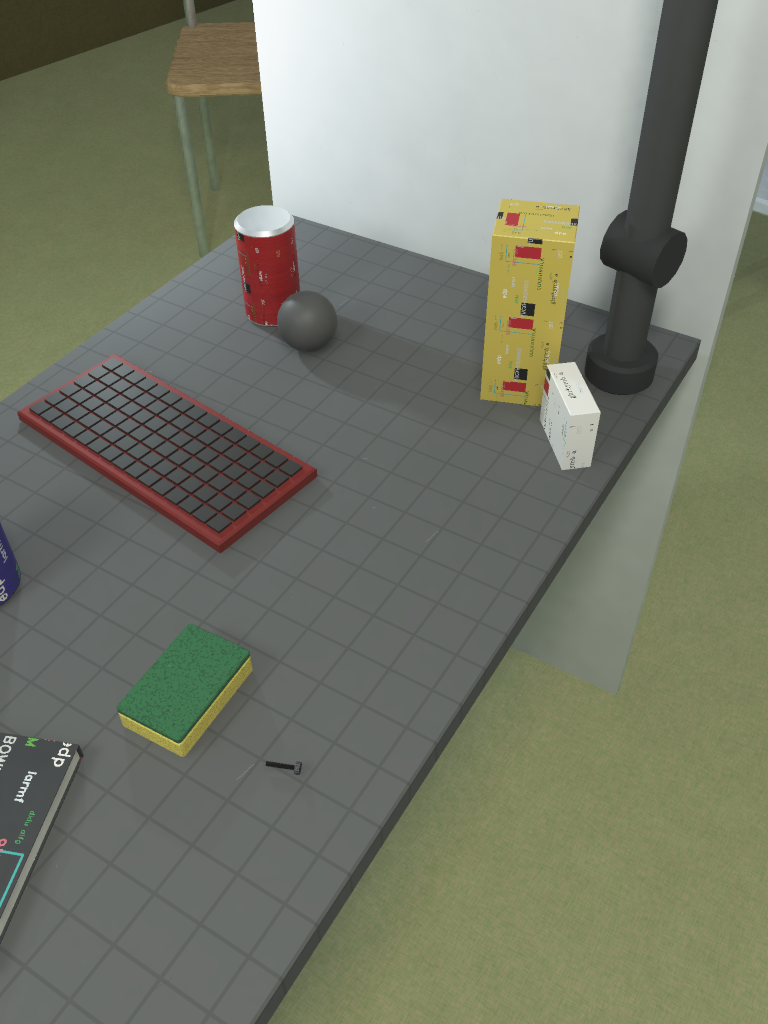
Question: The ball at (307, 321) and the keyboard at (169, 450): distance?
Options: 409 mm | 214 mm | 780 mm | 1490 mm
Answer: 214 mm

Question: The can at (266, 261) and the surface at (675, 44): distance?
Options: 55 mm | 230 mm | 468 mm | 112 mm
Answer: 468 mm

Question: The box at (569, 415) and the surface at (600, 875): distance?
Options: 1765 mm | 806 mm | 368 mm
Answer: 806 mm

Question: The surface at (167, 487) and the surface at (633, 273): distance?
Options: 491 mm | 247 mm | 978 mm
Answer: 491 mm

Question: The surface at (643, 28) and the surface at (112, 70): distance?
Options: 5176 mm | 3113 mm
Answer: 3113 mm

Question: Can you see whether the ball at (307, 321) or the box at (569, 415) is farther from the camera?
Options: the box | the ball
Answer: the ball

